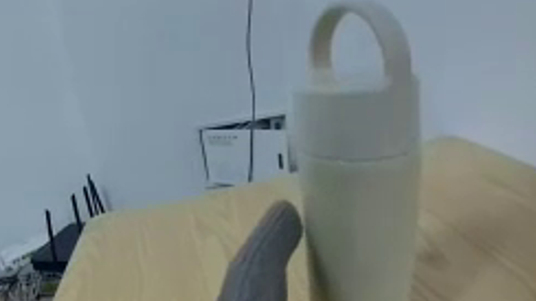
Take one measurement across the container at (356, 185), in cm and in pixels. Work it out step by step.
True span: about 5.6 cm
Edge pixels: (295, 166), (420, 166)
Span in the image = 420 - 295 = 125 px
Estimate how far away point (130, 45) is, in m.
0.945
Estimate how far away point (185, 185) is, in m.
1.114
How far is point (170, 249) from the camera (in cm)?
34.9
